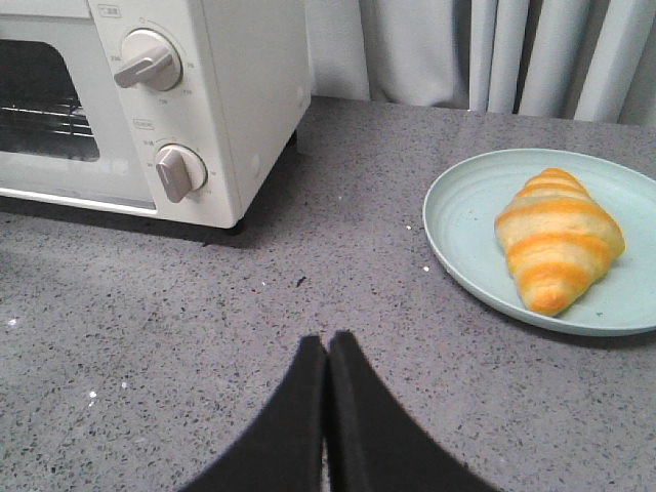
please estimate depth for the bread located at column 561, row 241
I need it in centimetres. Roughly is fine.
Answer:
approximately 34 centimetres
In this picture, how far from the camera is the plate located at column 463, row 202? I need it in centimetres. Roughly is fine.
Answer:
approximately 44 centimetres
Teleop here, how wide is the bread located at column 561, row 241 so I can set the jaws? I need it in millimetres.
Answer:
approximately 76 millimetres
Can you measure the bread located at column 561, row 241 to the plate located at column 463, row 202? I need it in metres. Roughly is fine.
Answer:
approximately 0.11 metres
